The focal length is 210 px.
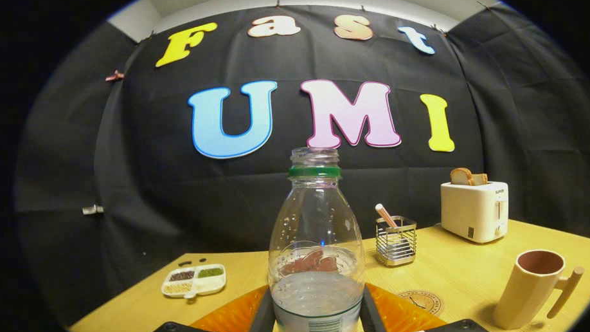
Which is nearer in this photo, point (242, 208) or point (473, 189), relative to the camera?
point (473, 189)

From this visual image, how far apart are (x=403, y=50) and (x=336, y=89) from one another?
0.570 meters

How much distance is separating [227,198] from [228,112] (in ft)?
1.089

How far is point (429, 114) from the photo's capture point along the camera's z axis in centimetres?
77.1

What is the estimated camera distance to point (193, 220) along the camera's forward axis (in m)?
0.640

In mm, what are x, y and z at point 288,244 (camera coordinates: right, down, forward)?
(-4, 46, 102)

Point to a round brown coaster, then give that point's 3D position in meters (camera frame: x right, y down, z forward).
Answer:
(425, 300), at (0.181, 0.213, 0.195)

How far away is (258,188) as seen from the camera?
2.120 ft

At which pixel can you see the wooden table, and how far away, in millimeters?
(471, 269), 247 millimeters

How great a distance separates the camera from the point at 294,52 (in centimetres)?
75.8

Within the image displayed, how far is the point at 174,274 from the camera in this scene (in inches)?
14.67

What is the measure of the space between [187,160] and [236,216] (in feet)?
0.914

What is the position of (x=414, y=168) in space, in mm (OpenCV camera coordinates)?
(449, -5, 708)

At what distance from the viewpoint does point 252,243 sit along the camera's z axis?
63.0 cm

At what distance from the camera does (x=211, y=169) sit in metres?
0.653

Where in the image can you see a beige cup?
[531, 287]

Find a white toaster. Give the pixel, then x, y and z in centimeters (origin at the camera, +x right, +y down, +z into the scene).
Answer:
(475,210), at (44.4, 10.4, 36.8)

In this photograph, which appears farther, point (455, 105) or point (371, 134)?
point (455, 105)

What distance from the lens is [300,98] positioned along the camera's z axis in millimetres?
710

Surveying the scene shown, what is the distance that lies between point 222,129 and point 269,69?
31.8 cm

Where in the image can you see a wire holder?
(396, 240)

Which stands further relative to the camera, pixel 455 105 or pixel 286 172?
pixel 455 105

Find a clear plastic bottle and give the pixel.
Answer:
[317,262]
